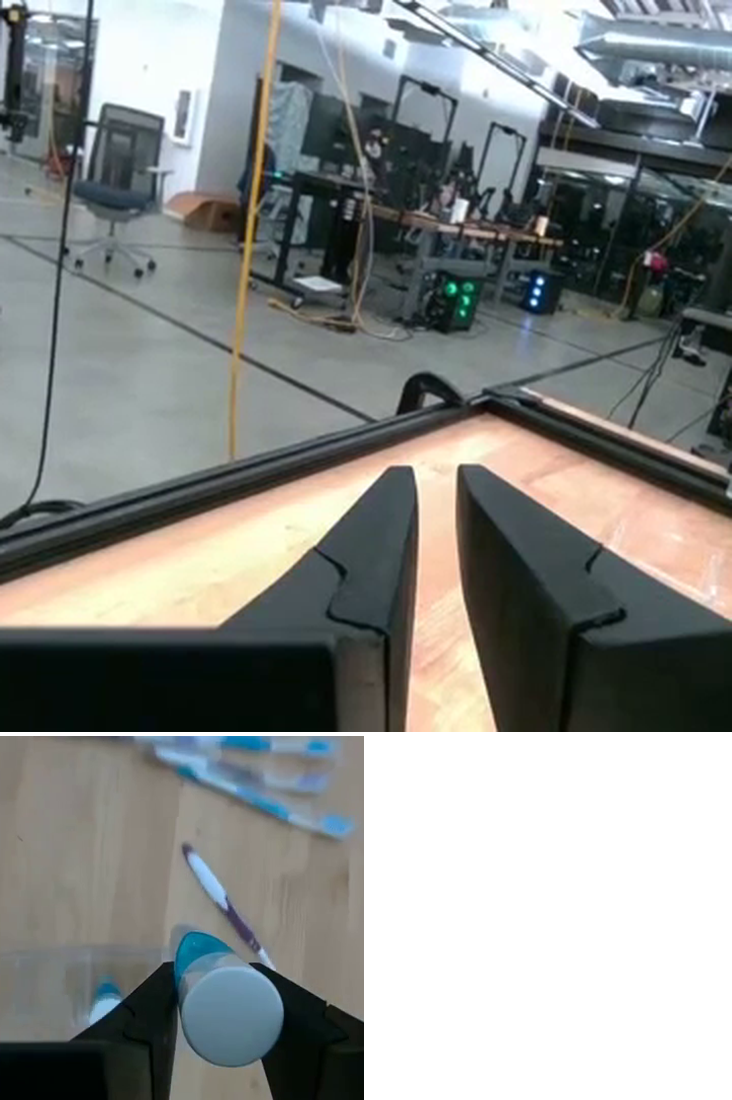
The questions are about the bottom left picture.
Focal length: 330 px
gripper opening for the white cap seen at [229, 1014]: 23 millimeters
